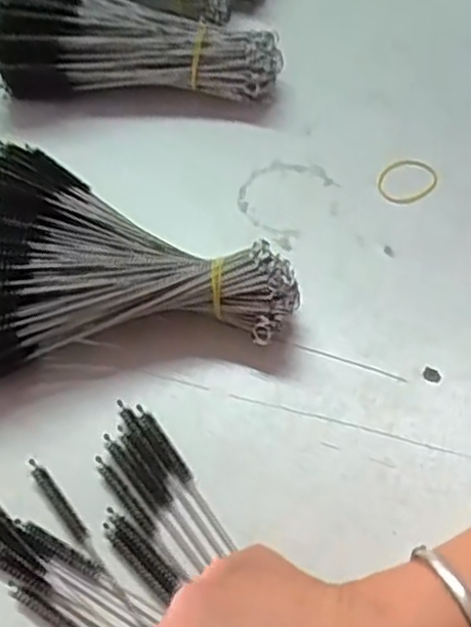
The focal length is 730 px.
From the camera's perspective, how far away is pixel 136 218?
24.43 inches

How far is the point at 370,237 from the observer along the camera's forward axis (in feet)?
1.553

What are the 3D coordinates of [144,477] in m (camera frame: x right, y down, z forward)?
(-0.047, 0.085, 0.378)

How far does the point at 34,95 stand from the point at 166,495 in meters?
0.343

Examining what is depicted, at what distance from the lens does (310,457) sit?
0.379 m

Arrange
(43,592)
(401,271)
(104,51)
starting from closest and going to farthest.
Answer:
(43,592) < (401,271) < (104,51)

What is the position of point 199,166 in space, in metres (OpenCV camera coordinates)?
(-0.027, -0.112, 0.587)

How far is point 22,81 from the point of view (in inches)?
22.50

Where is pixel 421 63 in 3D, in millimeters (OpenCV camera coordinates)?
(145, -192, 578)

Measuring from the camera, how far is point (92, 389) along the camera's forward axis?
417mm

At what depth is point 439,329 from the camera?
419mm

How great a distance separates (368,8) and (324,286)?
0.314m

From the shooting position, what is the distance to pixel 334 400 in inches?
15.71

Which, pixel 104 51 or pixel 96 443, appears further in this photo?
pixel 104 51

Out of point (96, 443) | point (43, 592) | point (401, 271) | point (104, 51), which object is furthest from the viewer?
point (104, 51)

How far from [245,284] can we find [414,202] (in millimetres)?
153

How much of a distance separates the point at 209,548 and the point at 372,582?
0.330 feet

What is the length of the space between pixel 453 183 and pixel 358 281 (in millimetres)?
108

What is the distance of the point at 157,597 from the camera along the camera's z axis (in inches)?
13.35

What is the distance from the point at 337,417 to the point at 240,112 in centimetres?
26.7

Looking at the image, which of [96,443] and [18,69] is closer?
[96,443]

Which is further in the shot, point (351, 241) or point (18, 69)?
point (18, 69)

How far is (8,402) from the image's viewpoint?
1.378 ft
